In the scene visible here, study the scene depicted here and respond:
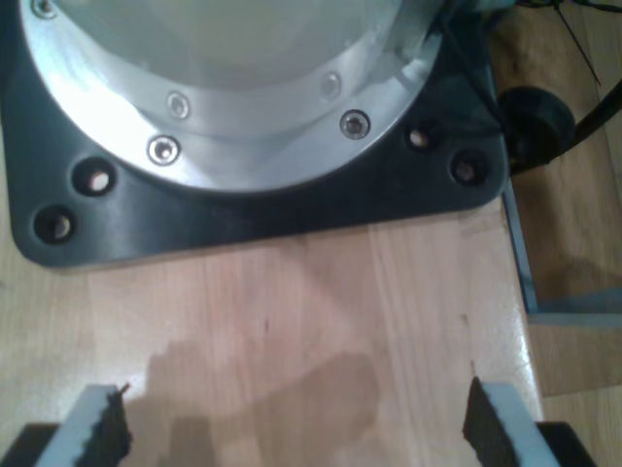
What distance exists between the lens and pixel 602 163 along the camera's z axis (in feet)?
3.233

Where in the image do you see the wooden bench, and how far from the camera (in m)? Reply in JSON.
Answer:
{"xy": [321, 332], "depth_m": 0.174}

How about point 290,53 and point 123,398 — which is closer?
point 290,53

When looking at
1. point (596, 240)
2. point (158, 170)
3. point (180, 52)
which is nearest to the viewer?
point (180, 52)

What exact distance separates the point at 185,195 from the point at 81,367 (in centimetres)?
5.8

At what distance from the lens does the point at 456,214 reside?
180 mm

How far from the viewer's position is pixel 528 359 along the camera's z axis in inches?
6.85

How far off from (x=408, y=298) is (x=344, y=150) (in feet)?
0.159

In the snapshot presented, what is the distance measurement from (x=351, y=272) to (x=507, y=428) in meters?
0.078

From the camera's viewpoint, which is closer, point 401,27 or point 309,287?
point 401,27

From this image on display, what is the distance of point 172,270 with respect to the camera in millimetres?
175

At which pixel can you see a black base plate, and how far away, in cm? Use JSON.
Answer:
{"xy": [244, 229], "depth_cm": 17.0}

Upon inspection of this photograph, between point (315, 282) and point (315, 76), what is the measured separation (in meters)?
0.080

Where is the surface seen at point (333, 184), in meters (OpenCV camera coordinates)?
(0.006, -0.015, 0.164)

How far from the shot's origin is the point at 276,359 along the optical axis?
17.3 cm

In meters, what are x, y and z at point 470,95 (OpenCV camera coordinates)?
(0.048, -0.043, 0.180)

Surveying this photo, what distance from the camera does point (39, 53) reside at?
0.165 metres

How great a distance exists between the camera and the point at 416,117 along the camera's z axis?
0.544 ft

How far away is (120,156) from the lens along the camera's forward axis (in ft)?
0.526
